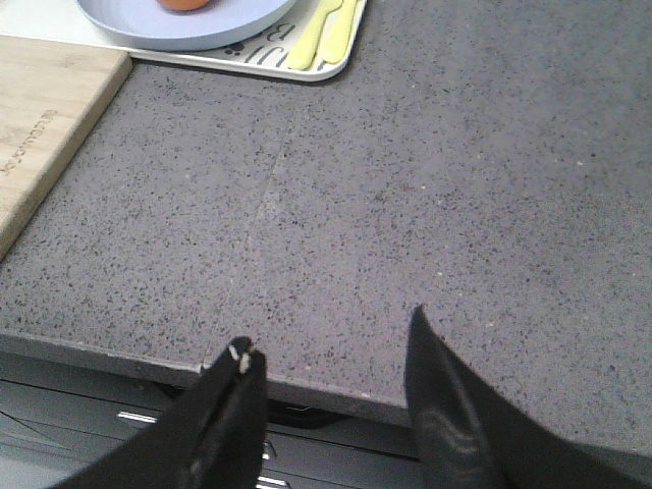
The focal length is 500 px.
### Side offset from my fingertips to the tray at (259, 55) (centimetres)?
That's 6.3cm to the left.

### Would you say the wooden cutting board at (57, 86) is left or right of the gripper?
Confirmed: left.

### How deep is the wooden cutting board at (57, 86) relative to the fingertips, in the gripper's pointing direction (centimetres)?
Roughly 33.8cm ahead of the tips.

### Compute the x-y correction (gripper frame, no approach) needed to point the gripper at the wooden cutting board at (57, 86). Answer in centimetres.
The gripper should go 22.7cm to the left and 3.7cm up.

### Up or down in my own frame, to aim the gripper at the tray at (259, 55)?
For pointing at the tray at (259, 55), the required vertical shift in the tool frame is up.

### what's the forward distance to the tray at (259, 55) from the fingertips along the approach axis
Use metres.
It's 0.382m.

